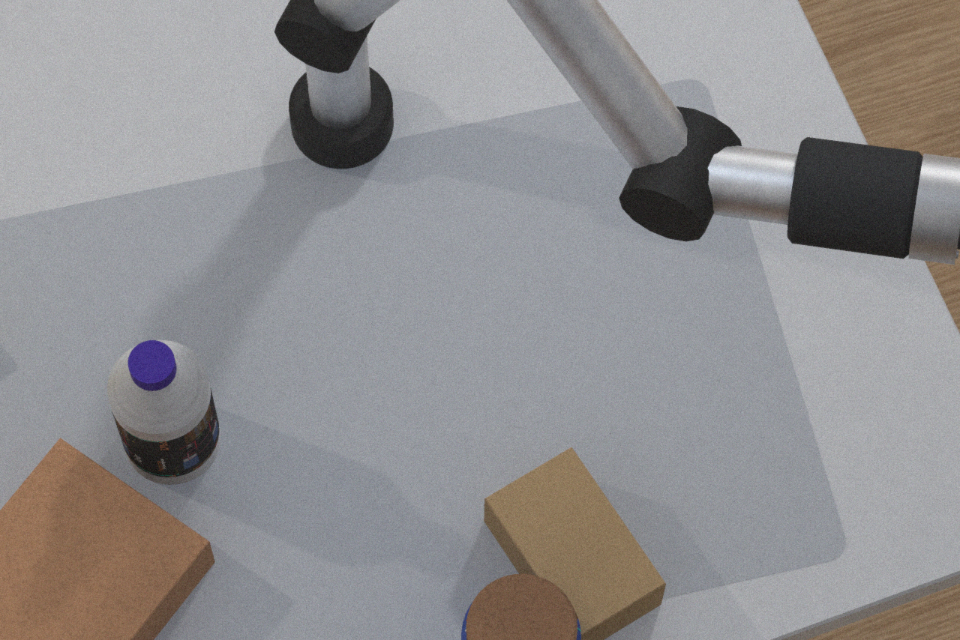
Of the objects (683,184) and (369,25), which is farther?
(369,25)

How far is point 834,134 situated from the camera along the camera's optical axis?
1924 mm

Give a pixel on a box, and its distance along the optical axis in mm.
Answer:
[575, 544], 1748 mm

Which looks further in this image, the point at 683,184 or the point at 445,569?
the point at 445,569

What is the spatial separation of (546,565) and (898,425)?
0.28 metres

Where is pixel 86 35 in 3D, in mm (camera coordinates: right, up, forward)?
(-289, 209, 1952)

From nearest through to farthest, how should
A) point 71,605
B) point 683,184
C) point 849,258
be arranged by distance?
point 683,184 < point 71,605 < point 849,258

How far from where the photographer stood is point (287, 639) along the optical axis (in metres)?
1.77

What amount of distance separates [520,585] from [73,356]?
1.260 feet

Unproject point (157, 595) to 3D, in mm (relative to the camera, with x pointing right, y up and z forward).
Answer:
(-210, -180, 1734)

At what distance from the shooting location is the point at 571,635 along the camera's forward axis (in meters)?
1.66

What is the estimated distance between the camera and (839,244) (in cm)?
159.9

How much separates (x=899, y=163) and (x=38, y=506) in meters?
0.61

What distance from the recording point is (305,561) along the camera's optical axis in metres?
1.79

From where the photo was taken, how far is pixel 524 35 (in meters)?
1.96

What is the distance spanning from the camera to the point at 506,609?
65.49 inches

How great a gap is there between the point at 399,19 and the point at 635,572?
0.47m

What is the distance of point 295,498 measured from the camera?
180.9 cm
